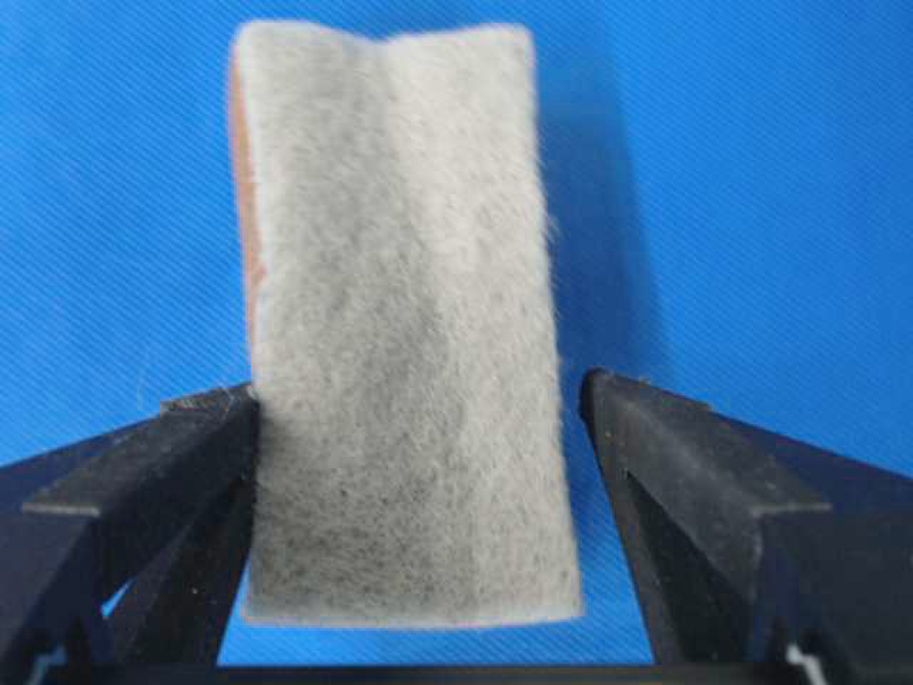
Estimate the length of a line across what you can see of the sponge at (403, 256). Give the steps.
Real size ≈ 10.2 cm
Edge pixels: (398, 38), (414, 626)
Size in the image = sqrt((414 - 398)^2 + (626 - 38)^2) = 588 px
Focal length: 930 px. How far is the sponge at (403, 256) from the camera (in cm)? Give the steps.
Distance from the camera = focal length * real size / size in the image = 930 * 10.2 / 588 = 16.1 cm
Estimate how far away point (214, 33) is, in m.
0.20
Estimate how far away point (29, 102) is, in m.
0.20
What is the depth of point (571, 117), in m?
0.20
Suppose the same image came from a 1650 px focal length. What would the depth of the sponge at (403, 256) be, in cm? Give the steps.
Distance from the camera = focal length * real size / size in the image = 1650 * 10.2 / 588 = 28.6 cm
